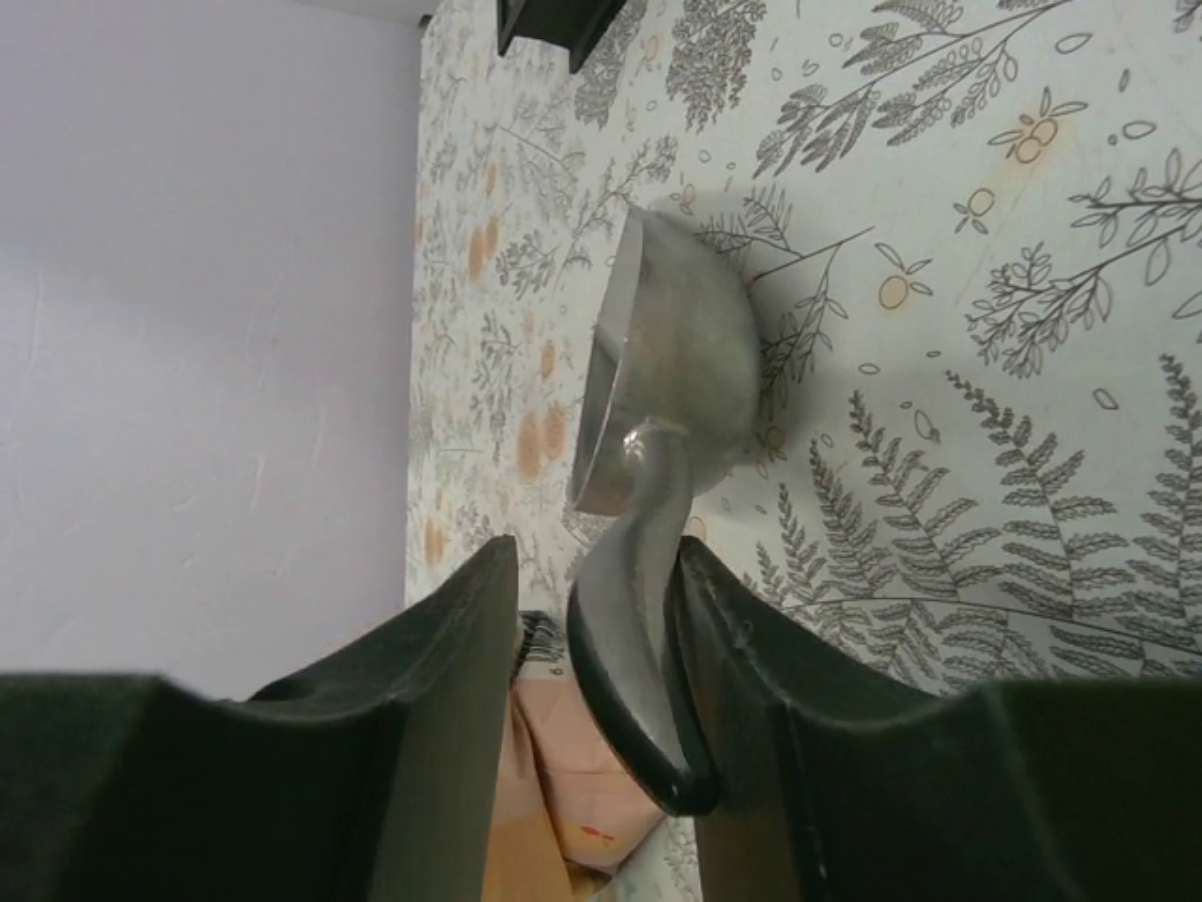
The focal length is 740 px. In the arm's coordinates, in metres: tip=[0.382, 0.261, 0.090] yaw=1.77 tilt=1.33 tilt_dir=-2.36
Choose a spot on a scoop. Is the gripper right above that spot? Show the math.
Scoop: at (662, 357)
Spot straight below the gripper: (876, 548)
Error right in the picture ≈ -0.023 m
Error up in the picture ≈ 0.048 m
Picture right, in the arm's axes = (cos(yaw), sin(yaw)) = (cos(1.77), sin(1.77)) = (-0.198, 0.980)
Picture up, in the arm's axes = (-sin(yaw), cos(yaw)) = (-0.980, -0.198)
Move = error right × picture right + error up × picture up = -0.023 × (-0.198, 0.980) + 0.048 × (-0.980, -0.198) = (-0.042, -0.032) m
Target = tip + move = (0.382, 0.261) + (-0.042, -0.032) = (0.340, 0.229) m
Distance to move = √((-0.042)² + (-0.032)²) = 0.053 m
Lined up (within 0.02 m)? 0.053 ≥ 0.02, so no
